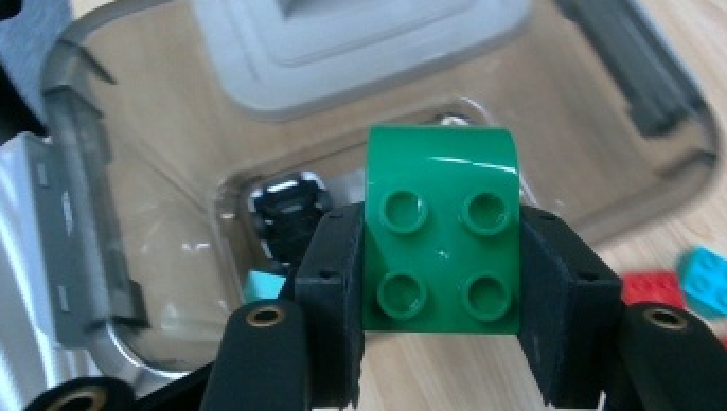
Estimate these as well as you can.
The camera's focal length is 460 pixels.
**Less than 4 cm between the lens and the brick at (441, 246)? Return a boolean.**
False

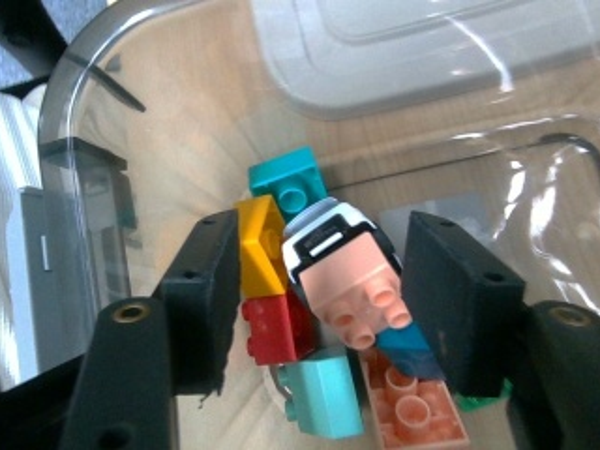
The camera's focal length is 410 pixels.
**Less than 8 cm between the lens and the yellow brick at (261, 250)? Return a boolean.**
False

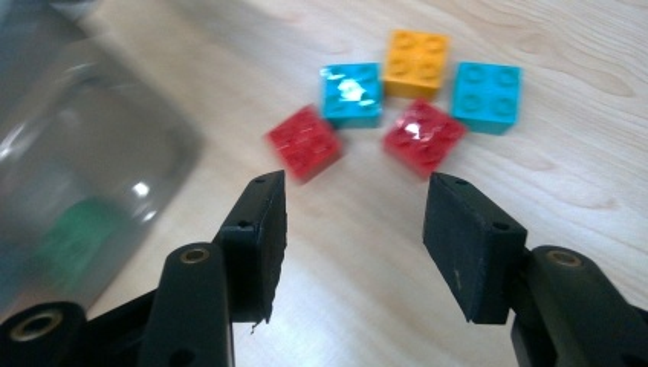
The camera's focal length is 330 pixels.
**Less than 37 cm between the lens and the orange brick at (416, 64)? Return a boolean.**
True

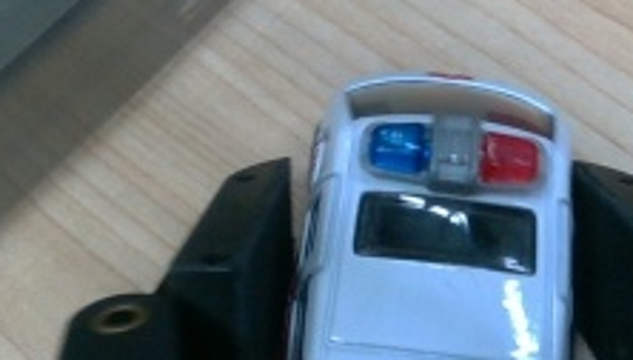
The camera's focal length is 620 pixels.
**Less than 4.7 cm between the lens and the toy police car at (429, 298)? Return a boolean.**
False

